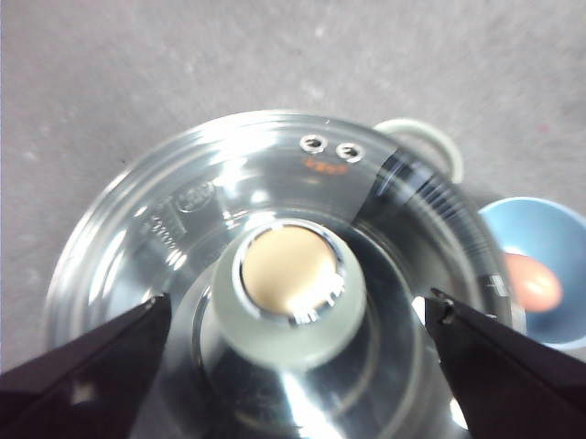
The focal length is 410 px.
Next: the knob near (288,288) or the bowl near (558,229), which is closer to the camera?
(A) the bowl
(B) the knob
(B)
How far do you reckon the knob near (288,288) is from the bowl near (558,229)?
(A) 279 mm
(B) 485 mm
(A)
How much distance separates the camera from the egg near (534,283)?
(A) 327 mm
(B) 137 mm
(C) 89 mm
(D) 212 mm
(A)
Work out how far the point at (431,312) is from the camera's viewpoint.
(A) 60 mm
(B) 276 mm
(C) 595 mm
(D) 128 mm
(D)
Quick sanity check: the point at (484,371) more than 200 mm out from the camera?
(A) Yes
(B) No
(B)
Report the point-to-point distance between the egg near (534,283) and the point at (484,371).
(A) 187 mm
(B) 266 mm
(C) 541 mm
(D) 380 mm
(B)
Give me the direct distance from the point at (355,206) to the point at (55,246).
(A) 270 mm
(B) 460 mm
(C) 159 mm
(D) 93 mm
(A)
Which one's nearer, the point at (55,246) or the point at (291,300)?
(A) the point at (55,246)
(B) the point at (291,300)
(B)
